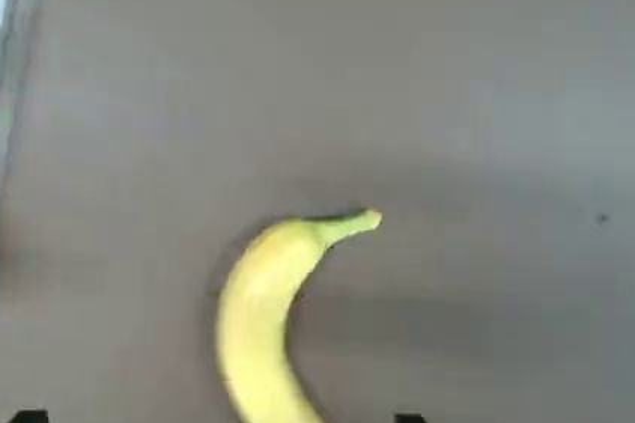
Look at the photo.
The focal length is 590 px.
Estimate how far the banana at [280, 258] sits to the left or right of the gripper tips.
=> Right by 0.8in.
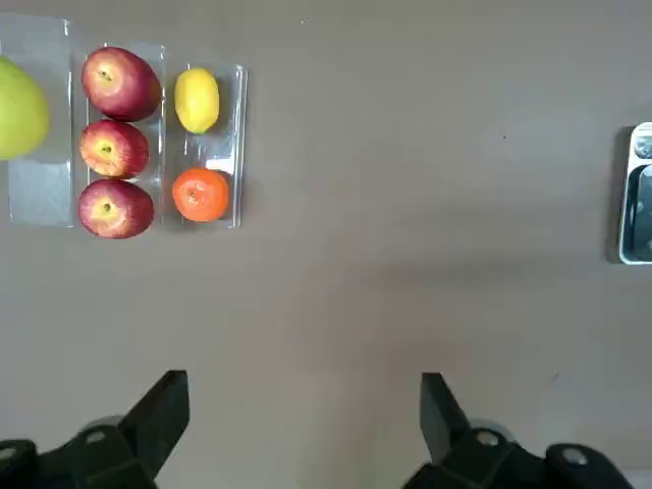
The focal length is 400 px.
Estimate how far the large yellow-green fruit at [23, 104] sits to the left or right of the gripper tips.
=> Left by 11.9in.
